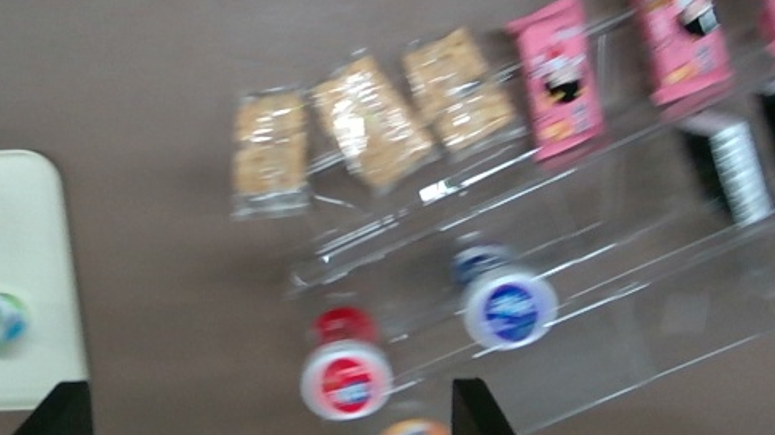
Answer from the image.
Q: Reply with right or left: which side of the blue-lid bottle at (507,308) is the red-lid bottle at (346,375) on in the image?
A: left
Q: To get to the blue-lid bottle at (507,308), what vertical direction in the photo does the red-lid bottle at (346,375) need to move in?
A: up
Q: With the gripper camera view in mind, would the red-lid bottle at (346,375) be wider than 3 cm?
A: yep
